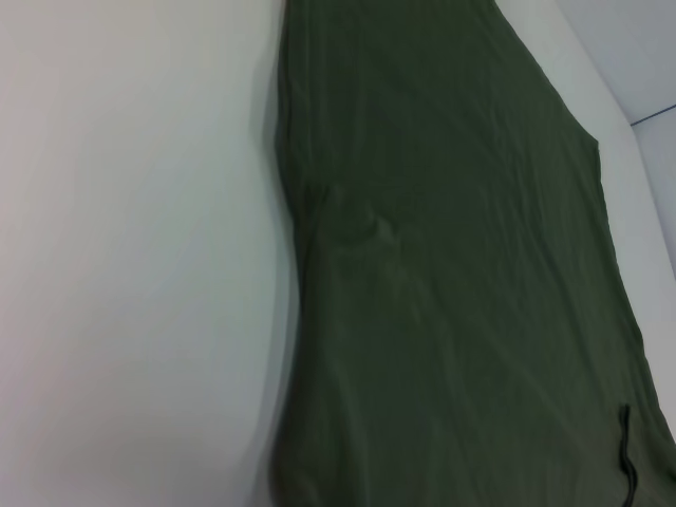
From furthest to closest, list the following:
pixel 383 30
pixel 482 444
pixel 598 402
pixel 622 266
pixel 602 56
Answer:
1. pixel 602 56
2. pixel 622 266
3. pixel 598 402
4. pixel 383 30
5. pixel 482 444

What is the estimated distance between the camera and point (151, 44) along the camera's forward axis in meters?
0.24

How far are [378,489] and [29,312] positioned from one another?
0.475 feet

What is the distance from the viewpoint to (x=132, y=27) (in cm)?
23.1

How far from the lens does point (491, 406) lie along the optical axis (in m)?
0.34

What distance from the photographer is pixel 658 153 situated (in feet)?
3.49

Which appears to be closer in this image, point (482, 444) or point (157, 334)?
point (157, 334)

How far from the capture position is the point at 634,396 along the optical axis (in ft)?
1.83

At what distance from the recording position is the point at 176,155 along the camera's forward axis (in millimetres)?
227

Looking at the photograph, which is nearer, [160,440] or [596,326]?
[160,440]

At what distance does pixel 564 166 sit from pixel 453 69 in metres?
0.22

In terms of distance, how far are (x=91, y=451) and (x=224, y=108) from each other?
144 millimetres

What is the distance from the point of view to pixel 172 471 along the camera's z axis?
0.601ft

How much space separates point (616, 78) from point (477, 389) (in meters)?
0.87

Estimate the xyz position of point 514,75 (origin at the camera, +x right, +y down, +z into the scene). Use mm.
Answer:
(176, -174, 618)

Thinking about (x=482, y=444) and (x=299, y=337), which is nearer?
(x=299, y=337)

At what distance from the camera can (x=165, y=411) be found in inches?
7.40

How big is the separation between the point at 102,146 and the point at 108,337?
6.2 cm

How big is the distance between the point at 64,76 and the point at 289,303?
0.361ft

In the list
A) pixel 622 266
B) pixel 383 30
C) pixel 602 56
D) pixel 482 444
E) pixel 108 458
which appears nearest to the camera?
pixel 108 458

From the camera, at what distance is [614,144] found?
36.62 inches

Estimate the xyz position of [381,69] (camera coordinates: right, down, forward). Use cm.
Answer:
(3.0, -11.3, 38.5)

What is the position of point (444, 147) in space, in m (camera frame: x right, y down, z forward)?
(0.074, -0.072, 0.420)
